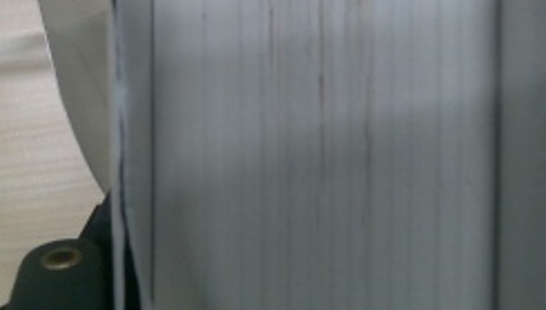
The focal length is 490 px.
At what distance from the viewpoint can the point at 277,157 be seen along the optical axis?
6.3 centimetres

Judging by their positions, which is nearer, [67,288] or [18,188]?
[67,288]

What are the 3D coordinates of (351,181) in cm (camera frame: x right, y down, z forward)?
(1.0, 0.3, 6.4)

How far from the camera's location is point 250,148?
6.3cm

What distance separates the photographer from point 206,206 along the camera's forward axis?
63 mm

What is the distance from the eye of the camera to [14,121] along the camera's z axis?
238 millimetres

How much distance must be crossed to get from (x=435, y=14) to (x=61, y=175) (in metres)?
0.223

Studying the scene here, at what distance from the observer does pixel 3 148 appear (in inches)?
9.32

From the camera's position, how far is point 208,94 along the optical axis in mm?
62

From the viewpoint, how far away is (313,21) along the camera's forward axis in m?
0.061

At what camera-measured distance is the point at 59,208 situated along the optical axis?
241mm

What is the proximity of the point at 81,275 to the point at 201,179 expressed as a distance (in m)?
0.024

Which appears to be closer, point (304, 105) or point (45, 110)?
point (304, 105)

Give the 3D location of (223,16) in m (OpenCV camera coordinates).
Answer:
(-0.006, -0.018, 0.061)

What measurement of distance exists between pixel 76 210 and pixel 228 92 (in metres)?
0.207

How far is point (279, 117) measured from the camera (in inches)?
2.46

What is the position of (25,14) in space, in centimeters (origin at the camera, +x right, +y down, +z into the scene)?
(-12.9, -7.3, 23.8)

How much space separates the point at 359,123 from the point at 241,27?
1.9 cm

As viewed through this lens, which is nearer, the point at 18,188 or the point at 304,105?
the point at 304,105

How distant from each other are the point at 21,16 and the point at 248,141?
228 millimetres
